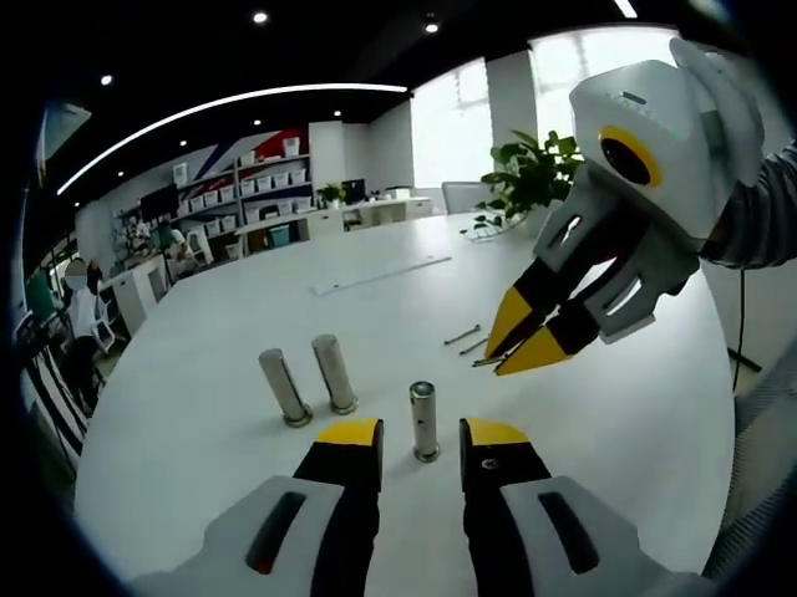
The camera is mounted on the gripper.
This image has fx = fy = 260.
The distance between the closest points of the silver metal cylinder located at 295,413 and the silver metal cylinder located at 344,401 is 1.6 centimetres.
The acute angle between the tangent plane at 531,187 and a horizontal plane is 82 deg.
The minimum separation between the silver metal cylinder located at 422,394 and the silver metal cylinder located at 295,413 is 8.8 centimetres.
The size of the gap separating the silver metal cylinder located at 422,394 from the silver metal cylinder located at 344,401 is 6.4 centimetres.
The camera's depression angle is 24 deg.
